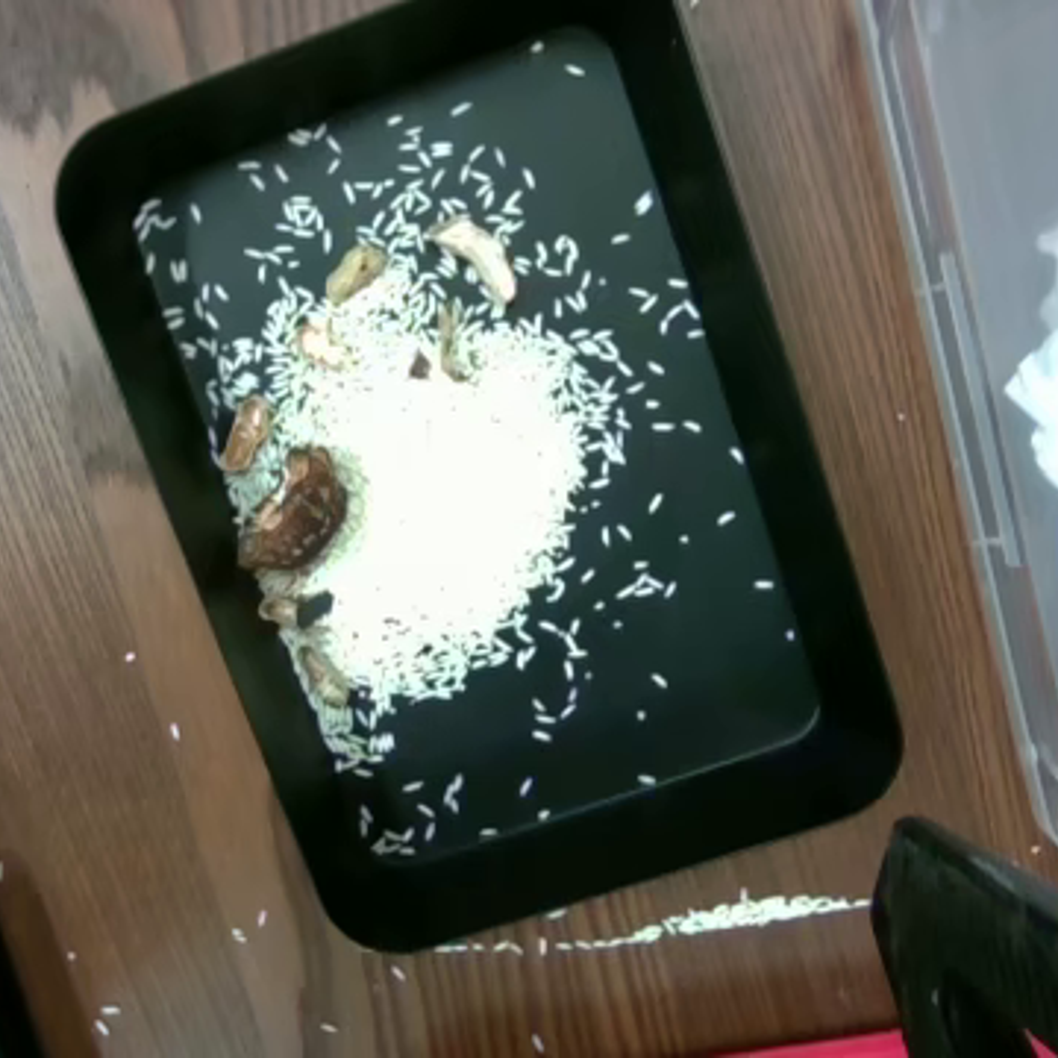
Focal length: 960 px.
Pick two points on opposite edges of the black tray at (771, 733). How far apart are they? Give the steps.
True span ≈ 19.1 cm
Edges: (186, 560), (781, 355)
Apparent span = sqrt((781 - 186)^2 + (560 - 355)^2) = 629 px
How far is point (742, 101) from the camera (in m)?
0.301
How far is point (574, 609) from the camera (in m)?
0.322
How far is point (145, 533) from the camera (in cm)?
32.7
